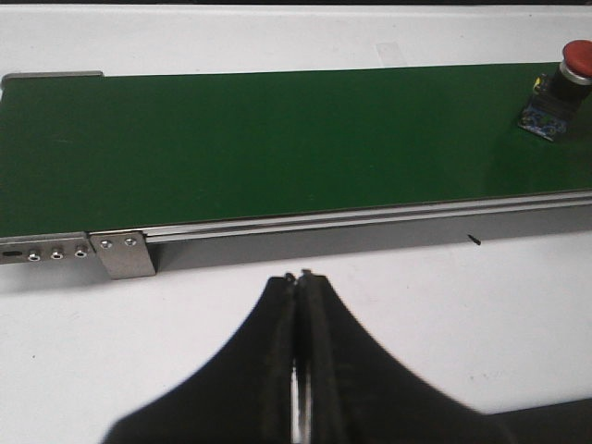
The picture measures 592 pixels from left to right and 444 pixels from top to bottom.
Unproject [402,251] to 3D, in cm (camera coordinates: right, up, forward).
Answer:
(9.2, -4.3, 39.6)

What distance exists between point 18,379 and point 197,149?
0.201m

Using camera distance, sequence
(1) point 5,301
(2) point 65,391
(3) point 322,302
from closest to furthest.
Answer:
1. (3) point 322,302
2. (2) point 65,391
3. (1) point 5,301

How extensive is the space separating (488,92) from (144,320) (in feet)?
1.153

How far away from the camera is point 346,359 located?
3.03 inches

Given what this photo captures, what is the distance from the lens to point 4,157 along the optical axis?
0.327 m

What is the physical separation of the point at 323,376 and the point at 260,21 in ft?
1.766

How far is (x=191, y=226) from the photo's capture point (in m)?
0.315

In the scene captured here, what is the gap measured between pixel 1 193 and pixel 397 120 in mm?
302

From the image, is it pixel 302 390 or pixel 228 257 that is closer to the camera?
pixel 302 390

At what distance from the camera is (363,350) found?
3.15 inches

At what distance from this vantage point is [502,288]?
38.5 centimetres

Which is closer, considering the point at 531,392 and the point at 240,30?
the point at 531,392

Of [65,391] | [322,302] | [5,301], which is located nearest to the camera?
[322,302]

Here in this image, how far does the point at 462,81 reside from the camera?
0.419 m

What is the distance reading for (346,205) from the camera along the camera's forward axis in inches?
13.07

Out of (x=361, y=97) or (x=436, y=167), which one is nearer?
(x=436, y=167)

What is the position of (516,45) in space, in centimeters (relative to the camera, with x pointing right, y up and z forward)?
(27.6, 19.6, 57.5)

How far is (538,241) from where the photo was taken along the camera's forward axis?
41.4 centimetres

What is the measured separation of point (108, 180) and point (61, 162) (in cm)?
3.9

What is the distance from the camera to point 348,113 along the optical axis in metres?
0.385

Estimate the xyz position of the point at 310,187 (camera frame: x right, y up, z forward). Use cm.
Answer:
(1.0, 1.1, 33.9)

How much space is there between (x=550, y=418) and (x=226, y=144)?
12.29 inches
